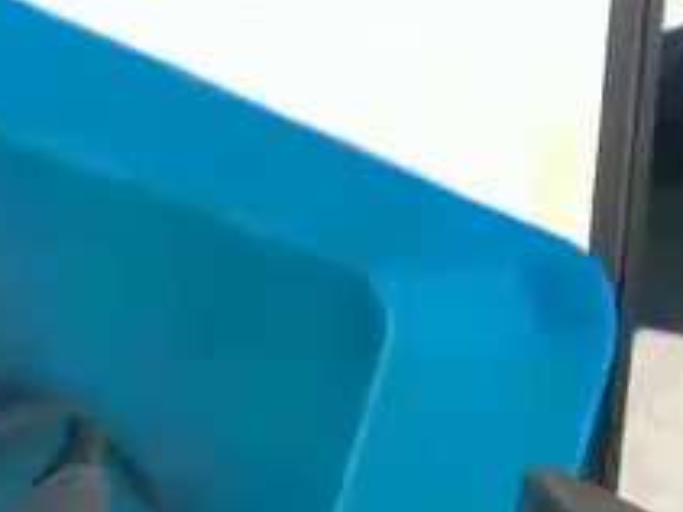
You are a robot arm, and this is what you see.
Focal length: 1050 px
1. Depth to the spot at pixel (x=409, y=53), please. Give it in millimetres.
~275 mm
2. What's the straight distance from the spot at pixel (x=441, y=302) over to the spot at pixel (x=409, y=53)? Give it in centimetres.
~6.6 cm
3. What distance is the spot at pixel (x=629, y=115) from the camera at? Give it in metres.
~0.318 m
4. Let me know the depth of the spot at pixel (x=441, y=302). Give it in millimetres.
~256 mm
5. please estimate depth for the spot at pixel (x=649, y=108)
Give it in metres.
~0.319 m
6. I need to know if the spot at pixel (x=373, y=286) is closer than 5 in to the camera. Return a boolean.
False
